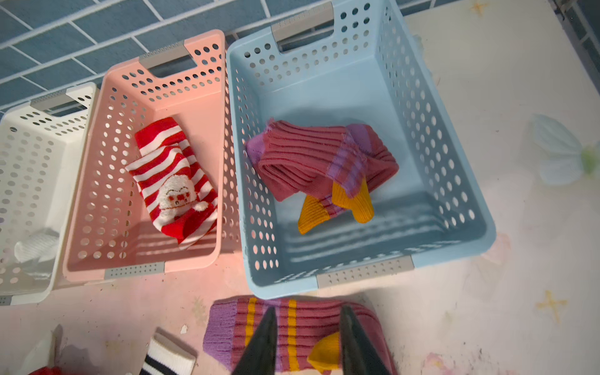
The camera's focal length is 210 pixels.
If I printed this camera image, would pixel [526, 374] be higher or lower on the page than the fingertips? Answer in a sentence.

Pixel [526, 374] is lower in the camera image.

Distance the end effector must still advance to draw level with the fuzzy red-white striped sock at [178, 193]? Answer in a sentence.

The axial distance from the jaws to the fuzzy red-white striped sock at [178, 193] is 18.4 cm.

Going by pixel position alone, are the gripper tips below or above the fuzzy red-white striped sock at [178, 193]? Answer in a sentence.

In the photo, the gripper tips are below the fuzzy red-white striped sock at [178, 193].

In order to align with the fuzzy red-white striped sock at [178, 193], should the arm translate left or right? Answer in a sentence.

The fuzzy red-white striped sock at [178, 193] lies to the gripper's left.

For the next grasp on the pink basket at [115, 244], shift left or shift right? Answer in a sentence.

Relative to the end effector, the pink basket at [115, 244] falls on the left.

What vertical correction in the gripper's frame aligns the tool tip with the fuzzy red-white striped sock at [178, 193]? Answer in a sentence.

In gripper coordinates, the vertical correction needed to align with the fuzzy red-white striped sock at [178, 193] is 3.5 cm down.

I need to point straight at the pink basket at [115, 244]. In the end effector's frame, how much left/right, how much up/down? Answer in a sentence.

The in-plane displacement from the gripper axis to the pink basket at [115, 244] amounts to 27.3 cm left and 10.9 cm down.

